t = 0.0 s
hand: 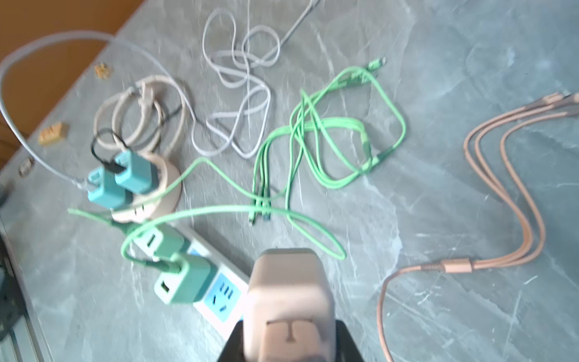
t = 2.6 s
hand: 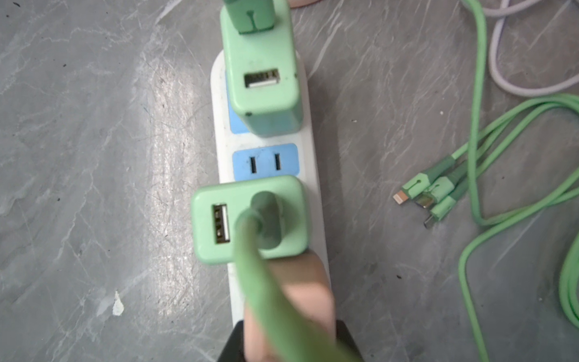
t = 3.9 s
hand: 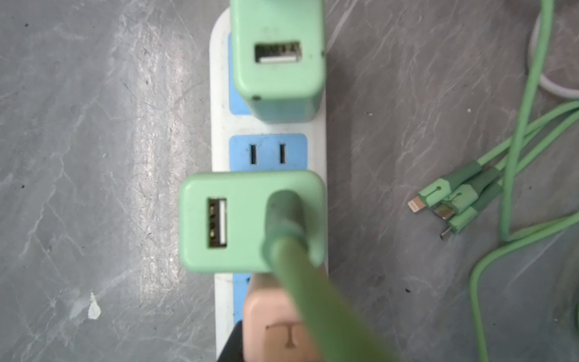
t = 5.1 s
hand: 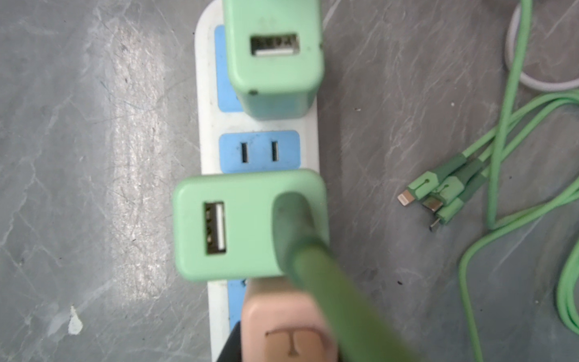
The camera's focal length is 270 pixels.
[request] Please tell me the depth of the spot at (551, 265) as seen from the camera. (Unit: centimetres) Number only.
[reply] 15.4
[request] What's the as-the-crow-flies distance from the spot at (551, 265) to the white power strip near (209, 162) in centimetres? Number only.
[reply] 19.3
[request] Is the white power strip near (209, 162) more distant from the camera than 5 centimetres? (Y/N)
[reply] Y.
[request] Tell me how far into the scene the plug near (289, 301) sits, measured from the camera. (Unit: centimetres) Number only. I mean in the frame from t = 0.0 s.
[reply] 7.7
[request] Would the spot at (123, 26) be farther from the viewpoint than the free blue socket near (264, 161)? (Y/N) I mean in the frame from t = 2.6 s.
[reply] Y.
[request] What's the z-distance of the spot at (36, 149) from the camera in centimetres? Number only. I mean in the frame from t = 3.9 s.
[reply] 15.0
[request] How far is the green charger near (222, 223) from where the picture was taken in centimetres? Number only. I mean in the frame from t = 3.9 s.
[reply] 7.3
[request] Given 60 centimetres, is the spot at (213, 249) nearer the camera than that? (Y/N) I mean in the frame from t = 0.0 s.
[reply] Y.
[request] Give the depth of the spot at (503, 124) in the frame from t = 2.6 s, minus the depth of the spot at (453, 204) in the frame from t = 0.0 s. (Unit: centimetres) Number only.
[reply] -10.7
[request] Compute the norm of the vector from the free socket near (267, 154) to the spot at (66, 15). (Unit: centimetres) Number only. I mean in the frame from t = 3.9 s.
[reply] 13.8
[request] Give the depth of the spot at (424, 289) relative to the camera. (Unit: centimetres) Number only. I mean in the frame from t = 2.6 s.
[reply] 16.1
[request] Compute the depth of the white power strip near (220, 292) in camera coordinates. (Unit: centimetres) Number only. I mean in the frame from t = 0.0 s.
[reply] 28.7
